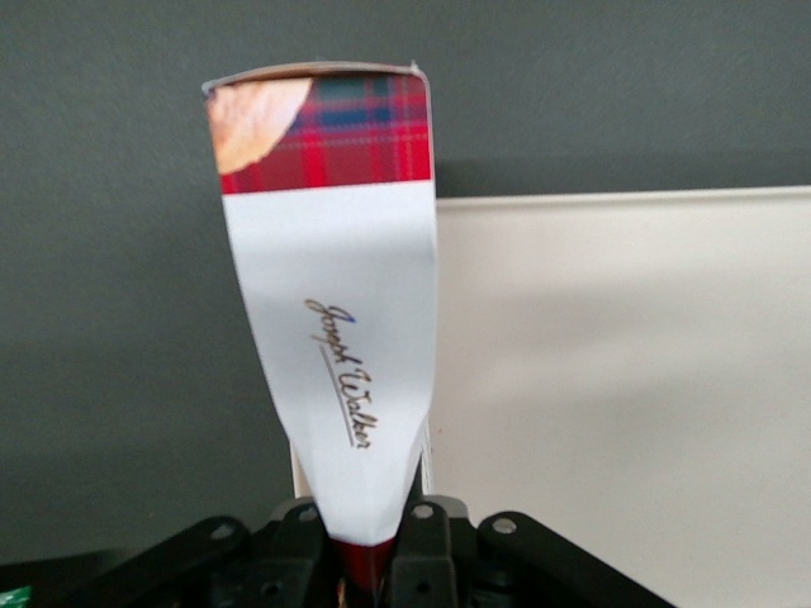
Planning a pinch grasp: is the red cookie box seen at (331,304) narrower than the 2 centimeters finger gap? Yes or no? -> no
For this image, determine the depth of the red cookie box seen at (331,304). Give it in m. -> I'd say 0.100 meters.
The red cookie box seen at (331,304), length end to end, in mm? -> I'd put the red cookie box seen at (331,304) at 98 millimeters.
